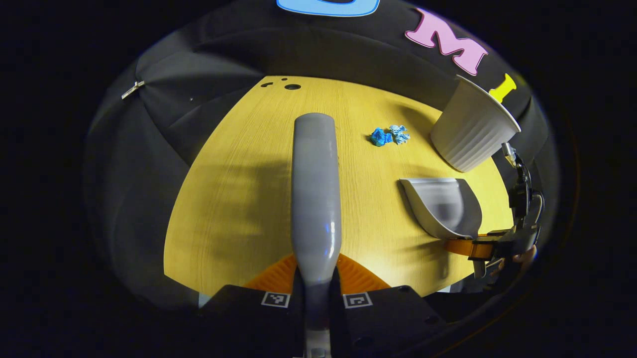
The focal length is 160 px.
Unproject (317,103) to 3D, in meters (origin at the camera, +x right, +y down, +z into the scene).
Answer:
(-0.001, -0.241, 0.382)

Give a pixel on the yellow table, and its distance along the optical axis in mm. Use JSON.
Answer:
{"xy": [239, 199], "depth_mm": 222}

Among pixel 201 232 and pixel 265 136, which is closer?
pixel 201 232

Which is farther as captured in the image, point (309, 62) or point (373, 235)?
point (309, 62)

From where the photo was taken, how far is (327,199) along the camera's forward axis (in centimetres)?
10.9

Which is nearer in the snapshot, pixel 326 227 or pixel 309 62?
pixel 326 227

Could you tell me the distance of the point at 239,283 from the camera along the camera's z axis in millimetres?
154

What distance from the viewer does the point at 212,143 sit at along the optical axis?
277 mm

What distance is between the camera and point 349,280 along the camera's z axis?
0.089 metres

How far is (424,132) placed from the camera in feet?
1.259

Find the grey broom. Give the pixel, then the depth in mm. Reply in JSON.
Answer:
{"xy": [315, 189], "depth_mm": 111}

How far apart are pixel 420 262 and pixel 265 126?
16.61 inches

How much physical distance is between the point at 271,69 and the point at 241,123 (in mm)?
362

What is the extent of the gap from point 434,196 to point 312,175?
0.927ft

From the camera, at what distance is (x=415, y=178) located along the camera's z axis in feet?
0.893

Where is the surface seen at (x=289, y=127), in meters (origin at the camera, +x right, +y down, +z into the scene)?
(-0.061, -0.132, 0.316)

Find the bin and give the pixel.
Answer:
(473, 132)

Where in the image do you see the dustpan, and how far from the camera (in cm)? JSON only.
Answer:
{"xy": [443, 207], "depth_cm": 24.7}

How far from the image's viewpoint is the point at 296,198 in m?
0.110

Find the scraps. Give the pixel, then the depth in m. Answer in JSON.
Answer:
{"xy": [386, 137], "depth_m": 0.302}

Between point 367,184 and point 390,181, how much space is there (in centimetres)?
4.9

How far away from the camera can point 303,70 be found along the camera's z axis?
0.461 meters
